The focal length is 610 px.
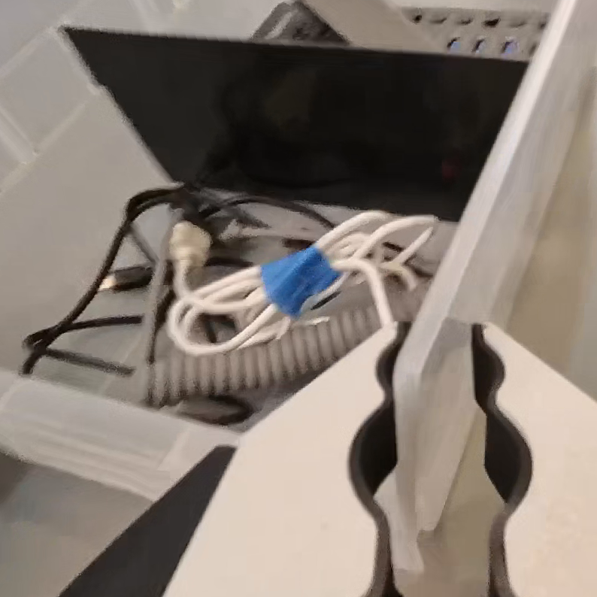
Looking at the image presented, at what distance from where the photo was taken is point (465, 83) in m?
0.20

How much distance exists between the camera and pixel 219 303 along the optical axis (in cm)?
22.6

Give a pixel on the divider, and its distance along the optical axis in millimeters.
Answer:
(311, 113), 249 millimeters

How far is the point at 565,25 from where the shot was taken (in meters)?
0.17

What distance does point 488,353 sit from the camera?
114mm

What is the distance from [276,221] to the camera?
283mm

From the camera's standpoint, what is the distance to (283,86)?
24.6cm

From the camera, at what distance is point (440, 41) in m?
0.30
